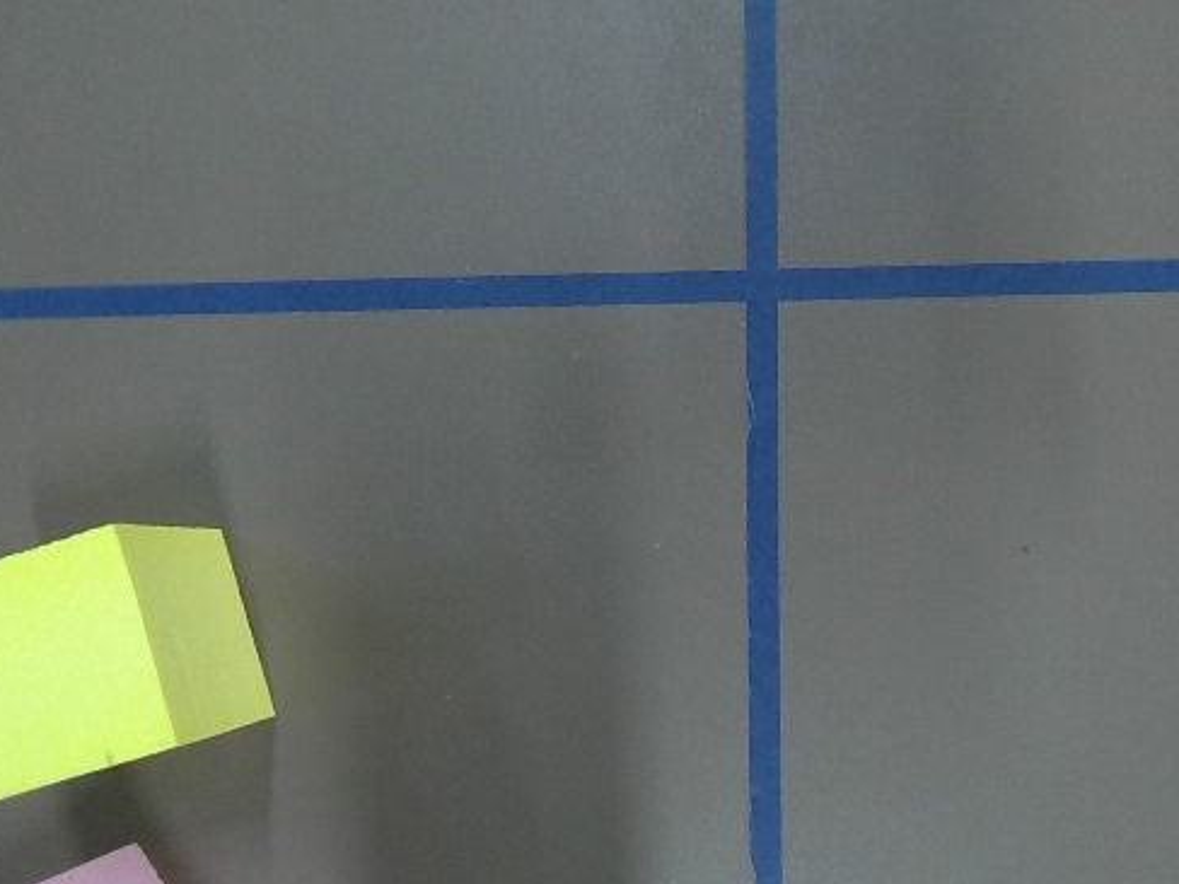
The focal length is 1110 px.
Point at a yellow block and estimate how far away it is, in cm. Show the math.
Position in the image: (97, 646)
Edge pixels: (59, 542), (124, 762)
Size in the image = √((124 − 59)² + (762 − 542)²) = 229 px
Actual size ≈ 6.2 cm
Distance = focal length × actual size ÷ size in the image = 1110 × 6.2 ÷ 229 = 30.1 cm
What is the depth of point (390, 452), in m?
0.355
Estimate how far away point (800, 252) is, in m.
0.348
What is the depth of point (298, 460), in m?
0.356
